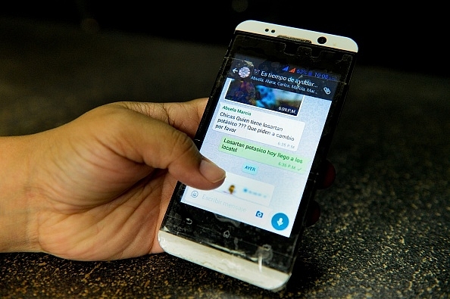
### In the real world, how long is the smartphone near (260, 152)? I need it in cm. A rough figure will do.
14 cm

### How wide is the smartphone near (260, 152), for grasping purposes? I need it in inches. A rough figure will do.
3 in

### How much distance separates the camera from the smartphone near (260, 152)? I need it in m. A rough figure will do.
0.38 m

